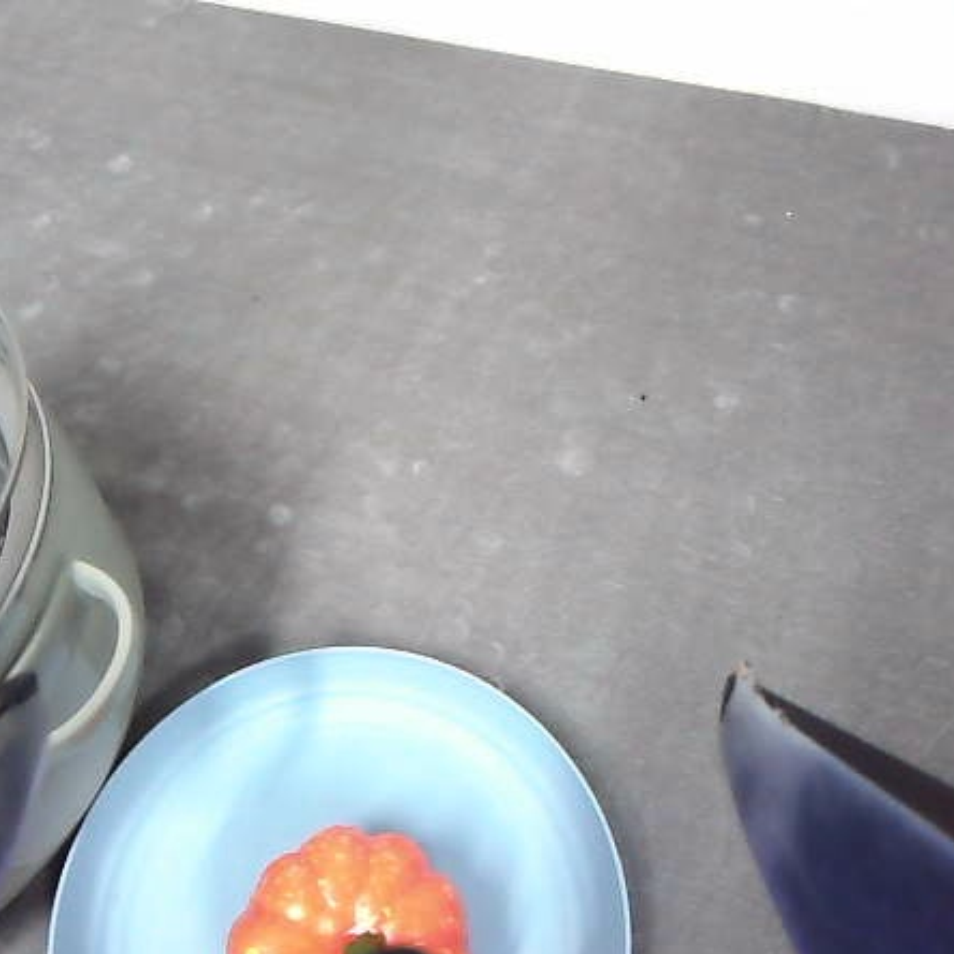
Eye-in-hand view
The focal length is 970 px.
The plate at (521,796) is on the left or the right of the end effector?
Right, I think.

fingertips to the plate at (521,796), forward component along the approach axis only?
19.2 centimetres more.

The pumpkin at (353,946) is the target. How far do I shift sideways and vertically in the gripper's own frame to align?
Move the gripper 1.0 centimetres to the left and 15.7 centimetres down.

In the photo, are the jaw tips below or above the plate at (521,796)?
In the photo, the jaw tips are above the plate at (521,796).

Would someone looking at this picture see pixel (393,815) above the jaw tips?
No.

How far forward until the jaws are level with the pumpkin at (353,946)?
11.2 centimetres or so.

